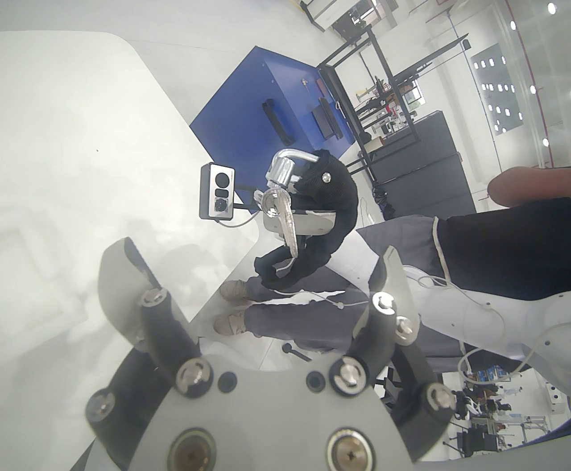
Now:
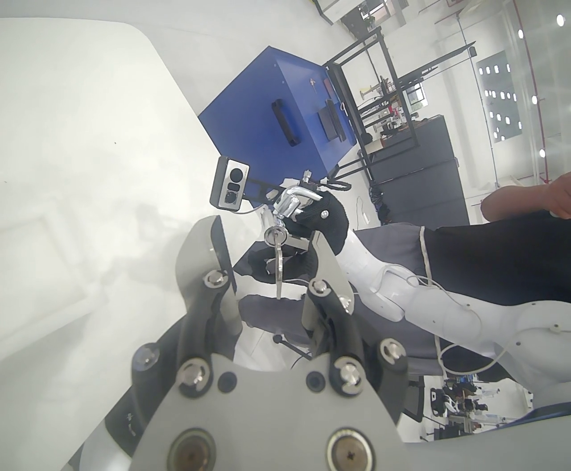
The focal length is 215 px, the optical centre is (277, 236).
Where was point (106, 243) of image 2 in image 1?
[89, 255]
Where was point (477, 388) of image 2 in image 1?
[498, 387]
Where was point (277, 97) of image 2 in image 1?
[268, 96]
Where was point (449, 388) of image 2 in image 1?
[470, 389]
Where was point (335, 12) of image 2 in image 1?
[326, 19]
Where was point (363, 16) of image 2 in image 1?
[354, 21]
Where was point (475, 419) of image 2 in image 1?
[498, 420]
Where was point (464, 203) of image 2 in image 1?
[470, 198]
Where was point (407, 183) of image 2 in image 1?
[410, 181]
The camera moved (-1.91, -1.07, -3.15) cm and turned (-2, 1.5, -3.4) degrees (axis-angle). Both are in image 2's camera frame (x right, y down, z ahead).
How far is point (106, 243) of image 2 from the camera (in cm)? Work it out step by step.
Same point in image 1: (89, 255)
Lens distortion: too large to triangulate
Depth ≈ 33.7 cm
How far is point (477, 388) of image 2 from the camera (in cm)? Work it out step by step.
Same point in image 1: (498, 387)
Lens distortion: too large to triangulate
Depth ≈ 455.1 cm
